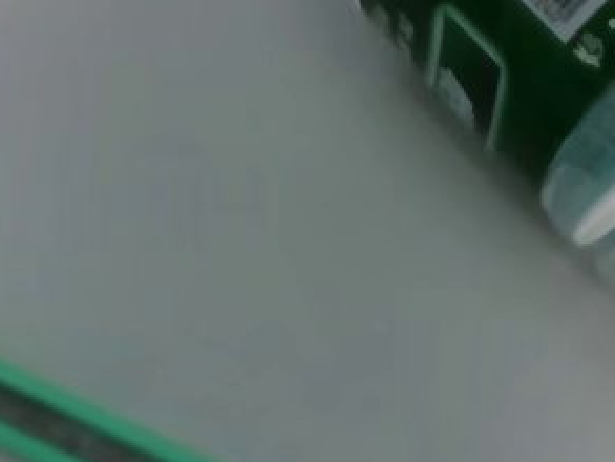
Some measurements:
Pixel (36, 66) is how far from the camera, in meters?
Maybe 0.282 meters.
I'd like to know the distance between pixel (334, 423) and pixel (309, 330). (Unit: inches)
Best guess: 0.8 inches.
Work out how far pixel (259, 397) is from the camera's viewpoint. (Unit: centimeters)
The camera is 24.6 centimeters from pixel (259, 397).
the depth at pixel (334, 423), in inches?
Estimated at 9.5 inches.
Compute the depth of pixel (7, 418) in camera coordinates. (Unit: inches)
The camera is 9.6 inches from pixel (7, 418).
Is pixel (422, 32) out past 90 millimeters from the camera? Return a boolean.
true
